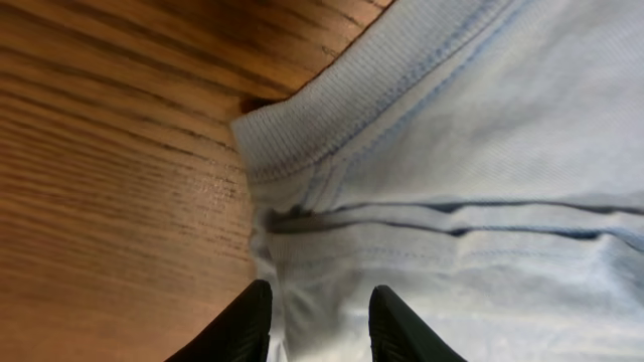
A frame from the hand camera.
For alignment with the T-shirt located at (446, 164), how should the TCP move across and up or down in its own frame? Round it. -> 4 cm to the right, then 3 cm up.
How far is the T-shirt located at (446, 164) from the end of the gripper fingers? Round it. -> 5 cm.
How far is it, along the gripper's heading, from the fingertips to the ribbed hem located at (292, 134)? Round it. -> 2 cm.
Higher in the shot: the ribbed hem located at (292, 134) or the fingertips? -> The ribbed hem located at (292, 134).
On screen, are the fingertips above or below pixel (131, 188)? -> Below.
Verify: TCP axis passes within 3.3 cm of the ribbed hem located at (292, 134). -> No.
